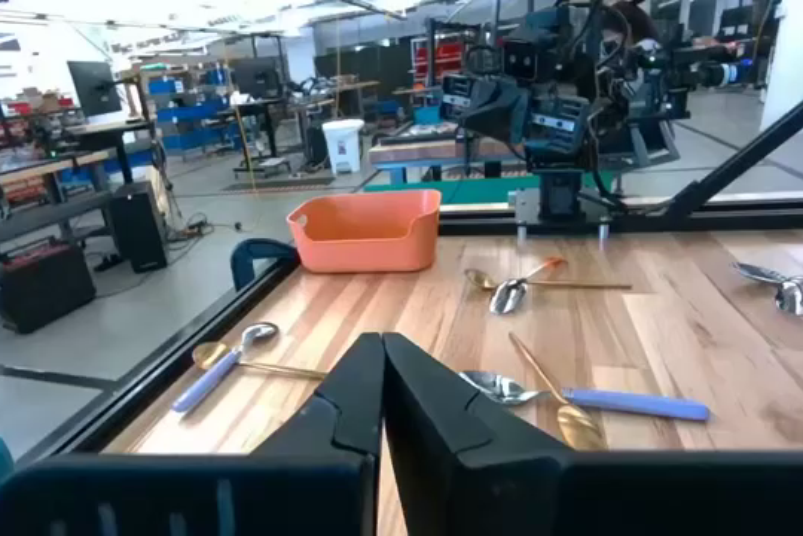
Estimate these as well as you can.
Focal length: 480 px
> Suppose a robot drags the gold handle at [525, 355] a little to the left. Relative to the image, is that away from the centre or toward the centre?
Toward the centre
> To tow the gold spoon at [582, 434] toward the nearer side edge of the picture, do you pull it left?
No
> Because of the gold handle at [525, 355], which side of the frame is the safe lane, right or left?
Left
